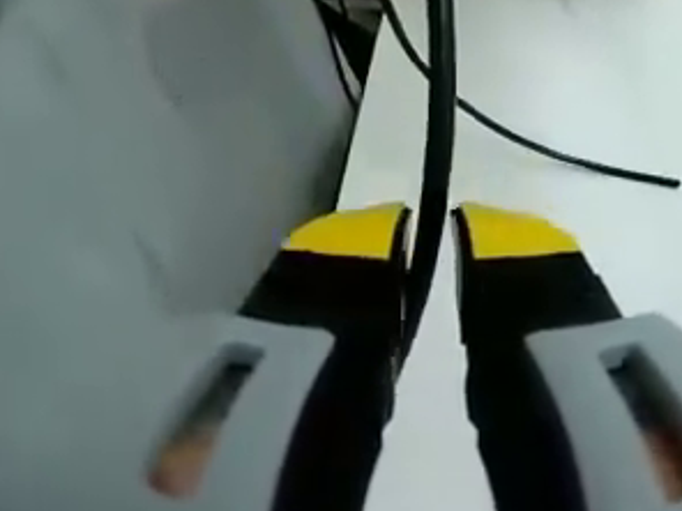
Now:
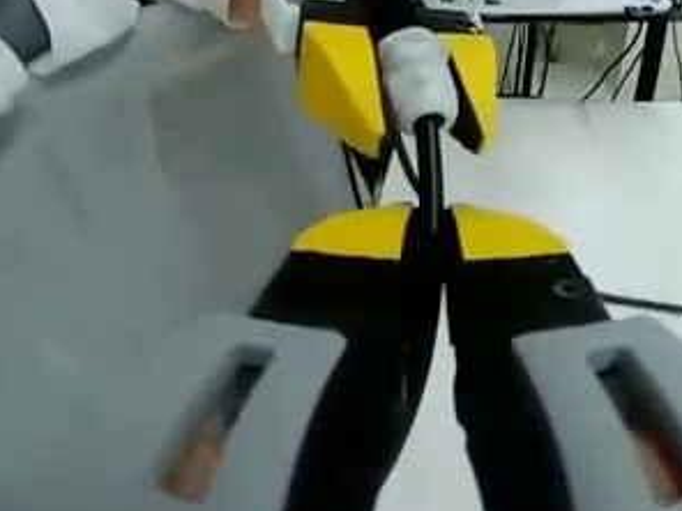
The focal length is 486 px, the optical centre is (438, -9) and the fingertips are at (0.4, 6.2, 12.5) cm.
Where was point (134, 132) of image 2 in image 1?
[119, 10]
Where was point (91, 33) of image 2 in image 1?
out of view
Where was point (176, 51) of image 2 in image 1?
out of view
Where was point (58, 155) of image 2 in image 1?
[44, 34]
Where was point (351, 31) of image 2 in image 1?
out of view
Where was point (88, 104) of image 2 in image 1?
out of view
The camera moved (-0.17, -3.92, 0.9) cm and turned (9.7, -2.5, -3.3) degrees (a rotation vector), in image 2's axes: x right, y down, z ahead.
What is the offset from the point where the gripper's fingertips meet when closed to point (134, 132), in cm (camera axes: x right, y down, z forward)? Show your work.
Same point in image 1: (119, 10)
Lens distortion: too large to triangulate
Depth by eye ≈ 22.9 cm
Right of the camera ≈ -17.3 cm
Down from the camera ≈ 8.1 cm
From the fingertips = (right, down, depth) - fingertips = (-17.3, 8.1, 22.9) - (0.4, 6.2, 12.5) = (-17.7, 1.9, 10.4) cm
Between the fingers? no
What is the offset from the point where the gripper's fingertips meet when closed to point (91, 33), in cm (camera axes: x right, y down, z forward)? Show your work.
Same point in image 1: out of view, so can't triangulate
Depth by eye ≈ 21.3 cm
Right of the camera ≈ -18.8 cm
Down from the camera ≈ 2.3 cm
From the fingertips = (right, down, depth) - fingertips = (-18.8, 2.3, 21.3) - (0.4, 6.2, 12.5) = (-19.2, -3.9, 8.8) cm
Between the fingers? no
